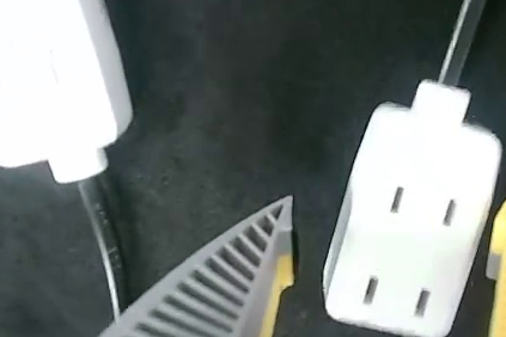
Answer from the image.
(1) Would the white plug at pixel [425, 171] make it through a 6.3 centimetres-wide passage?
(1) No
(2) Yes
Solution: (2) Yes
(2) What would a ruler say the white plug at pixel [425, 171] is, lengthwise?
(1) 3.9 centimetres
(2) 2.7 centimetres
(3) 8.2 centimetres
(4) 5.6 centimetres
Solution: (4) 5.6 centimetres
